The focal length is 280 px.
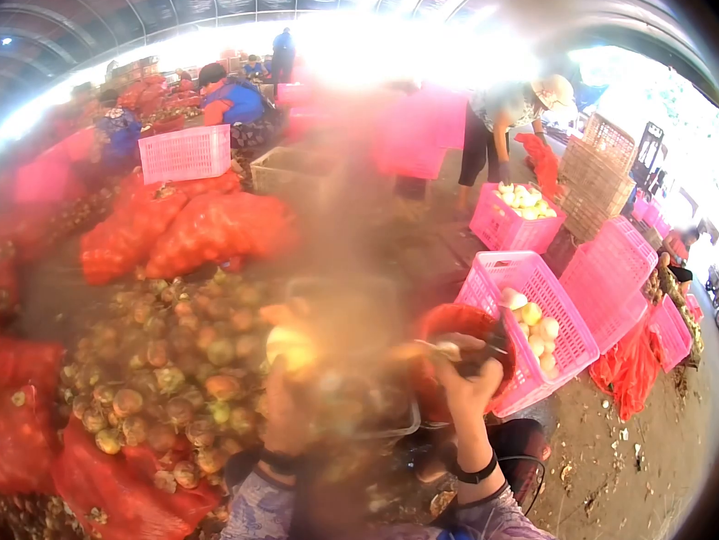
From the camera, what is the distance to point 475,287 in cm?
93.4

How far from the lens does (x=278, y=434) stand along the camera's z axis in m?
0.355

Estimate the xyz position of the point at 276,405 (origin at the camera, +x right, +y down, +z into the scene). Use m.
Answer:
(-0.117, 0.197, 0.363)

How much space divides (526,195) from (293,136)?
190.2cm

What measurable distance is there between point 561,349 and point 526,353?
1.170ft

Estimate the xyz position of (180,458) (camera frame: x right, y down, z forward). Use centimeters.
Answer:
(-47.3, 52.1, 52.6)

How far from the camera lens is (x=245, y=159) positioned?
2.019 meters

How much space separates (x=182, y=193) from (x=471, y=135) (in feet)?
5.445

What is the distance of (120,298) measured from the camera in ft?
3.151

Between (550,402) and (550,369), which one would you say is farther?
(550,402)

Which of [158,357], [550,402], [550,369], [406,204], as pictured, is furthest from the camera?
[406,204]

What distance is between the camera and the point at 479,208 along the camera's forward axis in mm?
1437

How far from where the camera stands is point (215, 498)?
0.485 meters

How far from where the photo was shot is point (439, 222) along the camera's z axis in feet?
5.066

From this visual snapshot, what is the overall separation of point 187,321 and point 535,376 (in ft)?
3.563

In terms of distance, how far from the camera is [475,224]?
1.468 meters

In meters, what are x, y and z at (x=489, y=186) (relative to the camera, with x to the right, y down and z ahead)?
(0.702, -0.441, 1.348)

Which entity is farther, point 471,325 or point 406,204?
point 406,204

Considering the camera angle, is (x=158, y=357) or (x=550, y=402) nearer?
(x=158, y=357)

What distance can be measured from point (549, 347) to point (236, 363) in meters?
1.125

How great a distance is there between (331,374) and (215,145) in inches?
52.19

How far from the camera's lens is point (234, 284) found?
3.803ft

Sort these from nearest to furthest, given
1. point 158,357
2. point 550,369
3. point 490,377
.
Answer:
point 490,377, point 158,357, point 550,369
